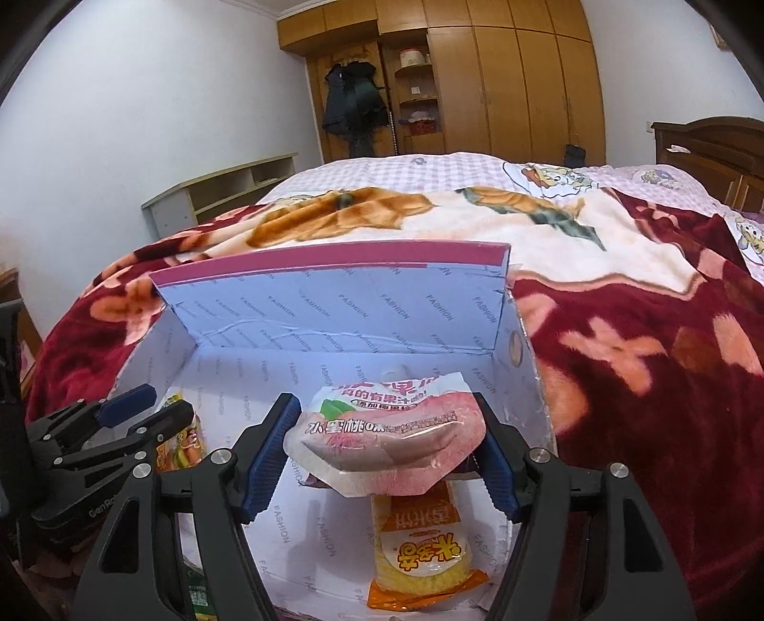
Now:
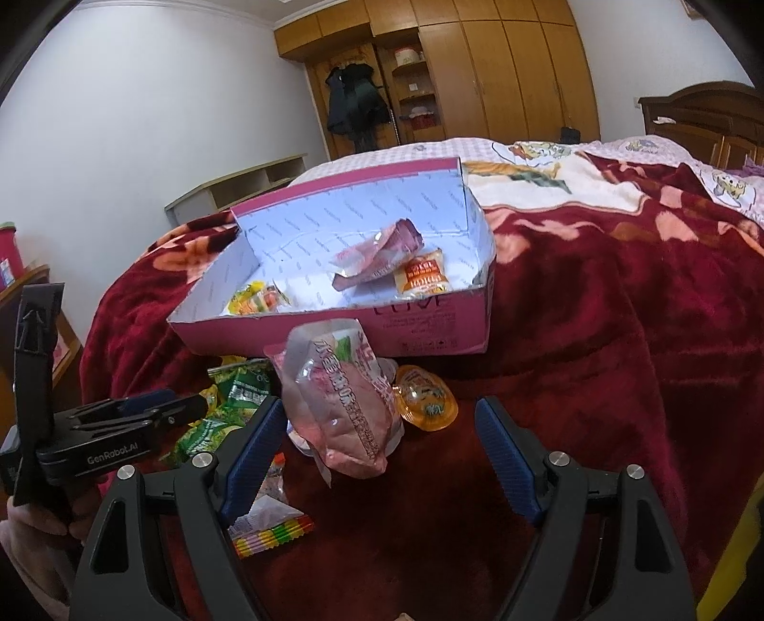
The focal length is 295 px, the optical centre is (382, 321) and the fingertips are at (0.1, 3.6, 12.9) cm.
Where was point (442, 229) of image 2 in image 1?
[455, 345]
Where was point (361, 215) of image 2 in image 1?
[326, 313]
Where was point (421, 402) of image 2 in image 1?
out of view
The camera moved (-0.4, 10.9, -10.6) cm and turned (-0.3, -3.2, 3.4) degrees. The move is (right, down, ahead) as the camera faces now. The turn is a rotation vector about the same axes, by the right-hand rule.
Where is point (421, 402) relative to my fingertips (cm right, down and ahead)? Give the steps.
In image 1: out of view, so can't triangulate
Depth ~ 15.9 cm
Right of the camera = (x - centre x) * depth / focal length = (421 - 382) * 15.9 / 295 = 2.1 cm
Down from the camera = (y - centre y) * depth / focal length = (402 - 321) * 15.9 / 295 = 4.4 cm
From the fingertips = (right, down, depth) - fingertips = (2.1, 4.4, 15.9) - (0.1, 3.6, 12.9) = (2.0, 0.8, 3.0) cm
Would the fingertips close on that exact spot? no
